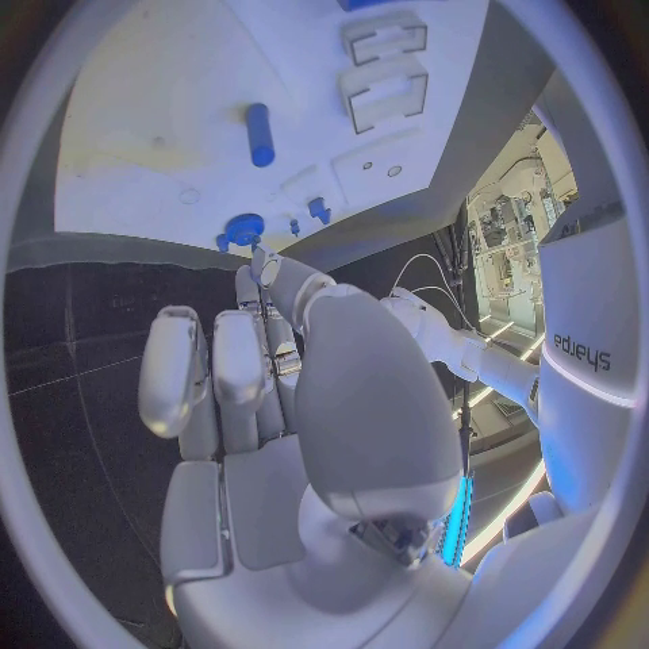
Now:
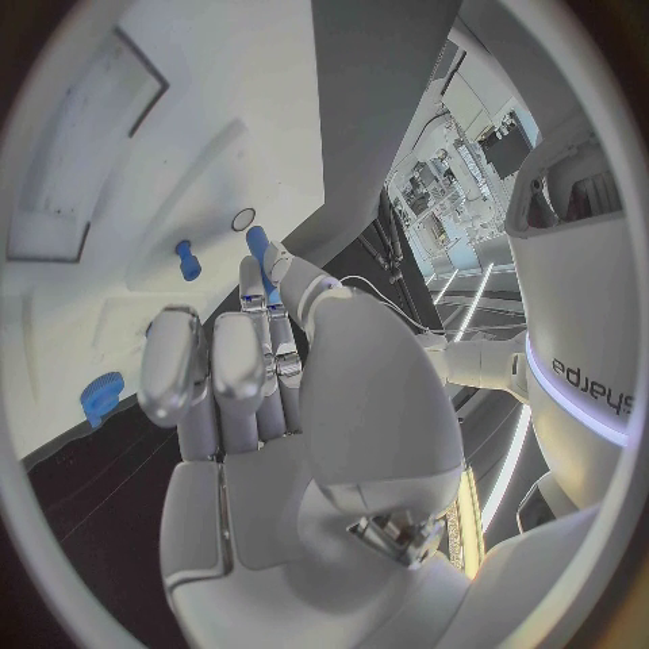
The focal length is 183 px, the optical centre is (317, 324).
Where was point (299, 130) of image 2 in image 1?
[435, 142]
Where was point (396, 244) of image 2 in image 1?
[465, 253]
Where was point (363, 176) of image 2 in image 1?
[454, 182]
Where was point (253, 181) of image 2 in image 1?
[407, 155]
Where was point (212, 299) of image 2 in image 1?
[341, 212]
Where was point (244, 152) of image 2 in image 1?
[412, 140]
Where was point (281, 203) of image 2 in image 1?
[409, 174]
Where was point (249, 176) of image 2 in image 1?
[407, 151]
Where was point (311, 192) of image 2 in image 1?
[424, 176]
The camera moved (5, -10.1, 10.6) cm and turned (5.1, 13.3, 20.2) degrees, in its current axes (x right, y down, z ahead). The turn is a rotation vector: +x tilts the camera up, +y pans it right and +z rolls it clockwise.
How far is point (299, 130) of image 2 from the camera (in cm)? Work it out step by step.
In image 1: (435, 142)
Lens distortion: too large to triangulate
Depth ≈ 9.6 cm
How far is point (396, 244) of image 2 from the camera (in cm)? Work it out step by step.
In image 1: (465, 253)
Lens distortion: too large to triangulate
Depth ≈ 59.8 cm
